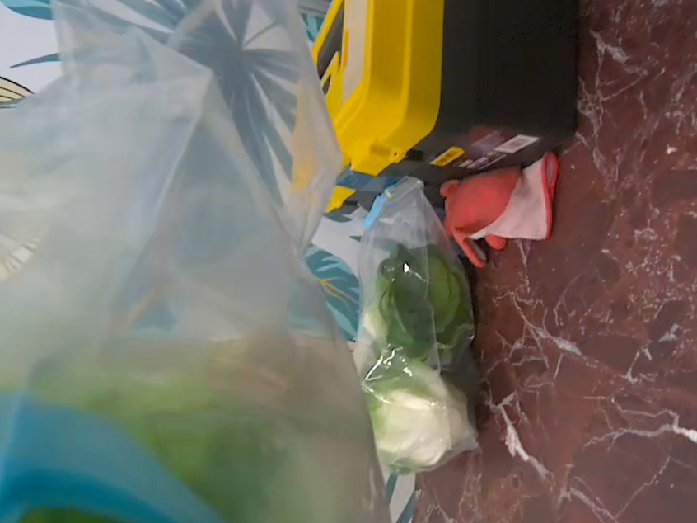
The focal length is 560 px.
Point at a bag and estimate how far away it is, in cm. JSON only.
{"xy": [415, 323], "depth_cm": 55.2}
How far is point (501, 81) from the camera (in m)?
0.421
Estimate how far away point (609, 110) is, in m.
0.423
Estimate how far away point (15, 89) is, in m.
0.640
